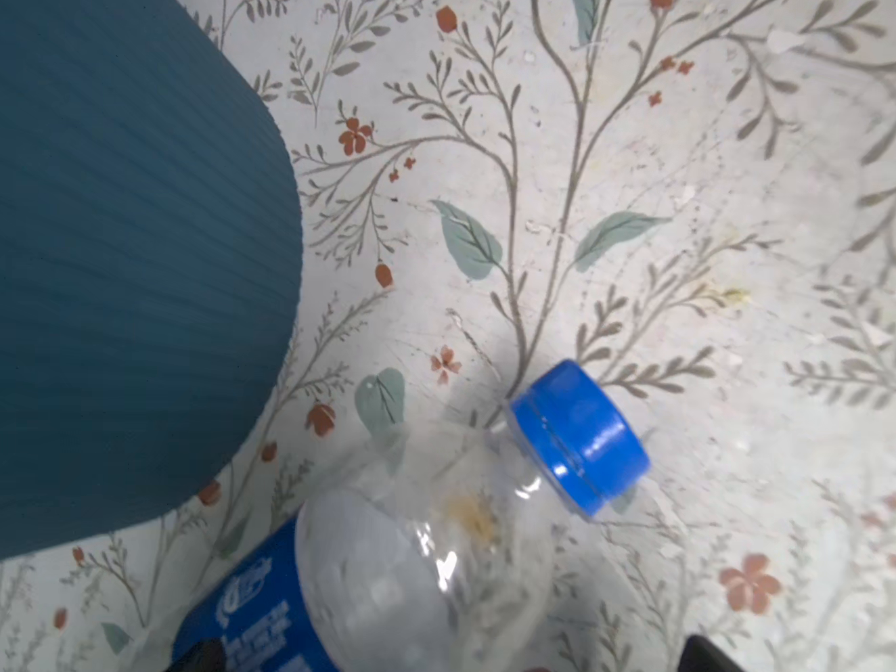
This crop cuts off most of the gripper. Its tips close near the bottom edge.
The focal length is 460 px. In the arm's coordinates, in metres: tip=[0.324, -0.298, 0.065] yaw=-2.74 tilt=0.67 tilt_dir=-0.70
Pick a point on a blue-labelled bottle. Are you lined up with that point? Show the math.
Blue-labelled bottle: pixel (379, 611)
Where the gripper would land if lowered vertically: (446, 668)
Gap right in the picture ≈ -0.011 m
Gap up in the picture ≈ 0.012 m
Picture right, in the arm's axes = (cos(yaw), sin(yaw)) = (cos(-2.74), sin(-2.74)) = (-0.920, -0.391)
Picture up, in the arm's axes = (-sin(yaw), cos(yaw)) = (0.391, -0.920)
Move = gap right × picture right + gap up × picture up = -0.011 × (-0.920, -0.391) + 0.012 × (0.391, -0.920) = (0.015, -0.007) m
Target = tip + move = (0.324, -0.298) + (0.015, -0.007) = (0.339, -0.305) m
Distance to move = √(0.015² + (-0.007)²) = 0.017 m
Lined up (within 0.02 m)? 0.017 < 0.02, so yes
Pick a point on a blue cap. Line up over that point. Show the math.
Blue cap: pixel (568, 419)
Where the gripper would land if lowered vertically: (446, 668)
Gap right in the picture ≈ 0.026 m
Gap up in the picture ≈ 0.048 m
Picture right, in the arm's axes = (cos(yaw), sin(yaw)) = (cos(-2.74), sin(-2.74)) = (-0.920, -0.391)
Picture up, in the arm's axes = (-sin(yaw), cos(yaw)) = (0.391, -0.920)
Move = gap right × picture right + gap up × picture up = 0.026 × (-0.920, -0.391) + 0.048 × (0.391, -0.920) = (-0.005, -0.054) m
Target = tip + move = (0.324, -0.298) + (-0.005, -0.054) = (0.319, -0.352) m
Distance to move = √((-0.005)² + (-0.054)²) = 0.054 m
Lined up before moving (within 0.02 m)? 0.054 ≥ 0.02, so no
